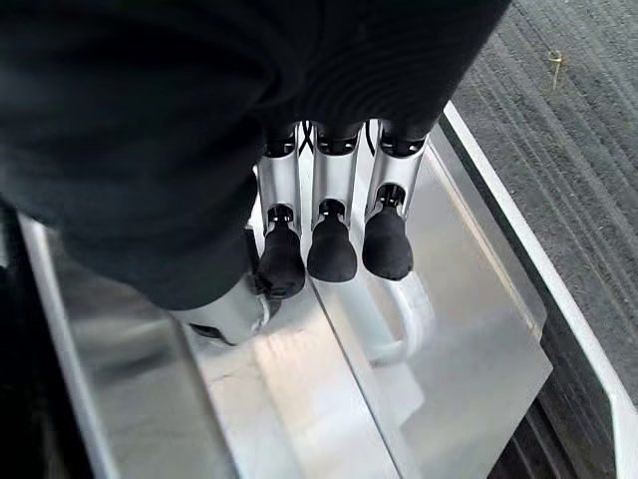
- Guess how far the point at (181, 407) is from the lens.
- 10.3 cm
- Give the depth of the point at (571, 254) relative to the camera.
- 51.6 cm
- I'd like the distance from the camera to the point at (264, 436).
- 10.5 cm
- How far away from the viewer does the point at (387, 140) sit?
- 12.3 cm
